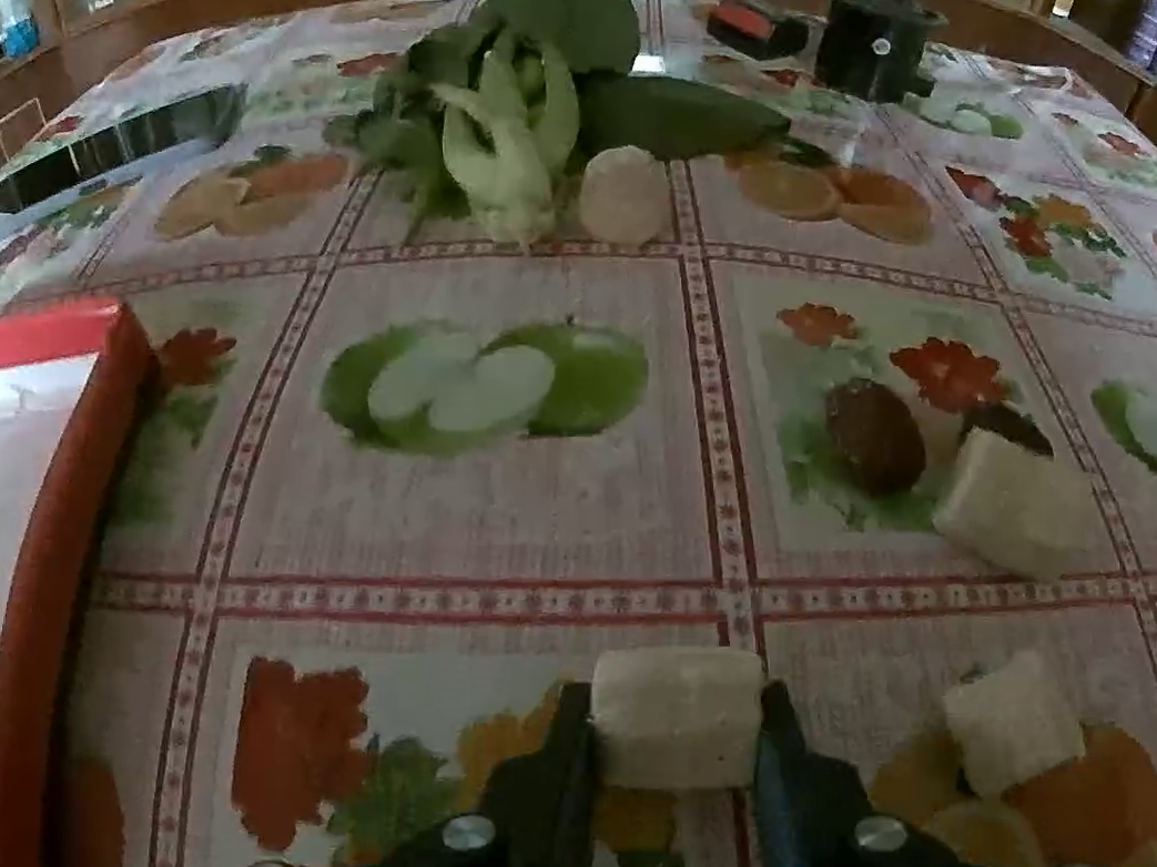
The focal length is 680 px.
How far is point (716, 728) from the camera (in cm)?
10.9
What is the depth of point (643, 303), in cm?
19.1
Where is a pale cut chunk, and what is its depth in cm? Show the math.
Pixel: (678, 715)
Endpoints: (594, 718), (760, 718)
Span in the image = 760 - 594 = 166 px
True span ≈ 2.7 cm
Depth = focal length · true span / span in the image = 680 · 2.7 / 166 = 11.1 cm
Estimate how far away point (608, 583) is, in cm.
14.3
